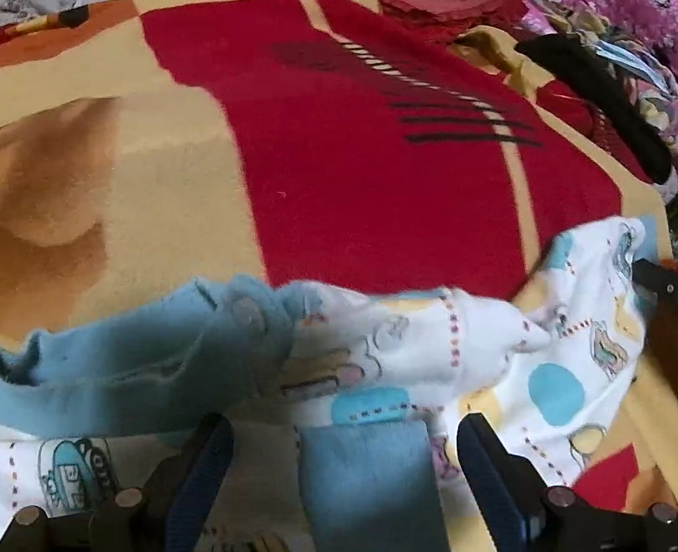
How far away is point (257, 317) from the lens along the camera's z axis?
11.3 centimetres

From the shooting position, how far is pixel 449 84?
231 millimetres

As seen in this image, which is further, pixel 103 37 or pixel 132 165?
pixel 103 37

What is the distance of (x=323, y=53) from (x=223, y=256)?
0.578 feet

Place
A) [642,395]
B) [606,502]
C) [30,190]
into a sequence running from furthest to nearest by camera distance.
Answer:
1. [642,395]
2. [606,502]
3. [30,190]

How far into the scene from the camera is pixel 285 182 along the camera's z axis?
132 millimetres

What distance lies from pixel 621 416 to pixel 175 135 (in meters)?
0.249

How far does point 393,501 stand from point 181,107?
15.6 cm

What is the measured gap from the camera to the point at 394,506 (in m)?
0.111

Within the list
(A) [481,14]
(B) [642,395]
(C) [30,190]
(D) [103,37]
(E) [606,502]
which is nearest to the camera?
(C) [30,190]

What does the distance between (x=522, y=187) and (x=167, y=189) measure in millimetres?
155

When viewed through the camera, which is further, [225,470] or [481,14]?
[481,14]

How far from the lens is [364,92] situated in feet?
0.497

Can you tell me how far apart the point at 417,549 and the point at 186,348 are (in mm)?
105

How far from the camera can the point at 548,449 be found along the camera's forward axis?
5.42 inches

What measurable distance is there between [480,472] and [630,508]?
0.164m

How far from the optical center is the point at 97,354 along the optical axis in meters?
0.109

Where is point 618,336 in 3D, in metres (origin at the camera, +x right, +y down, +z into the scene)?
(0.154, 0.029, 0.169)

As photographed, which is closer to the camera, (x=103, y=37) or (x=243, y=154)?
(x=243, y=154)

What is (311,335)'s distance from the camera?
0.371ft

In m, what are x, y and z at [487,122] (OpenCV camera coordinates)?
(0.073, -0.078, 0.171)

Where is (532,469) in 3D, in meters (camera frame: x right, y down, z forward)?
(0.049, 0.047, 0.078)

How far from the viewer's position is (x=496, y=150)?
16.7 cm
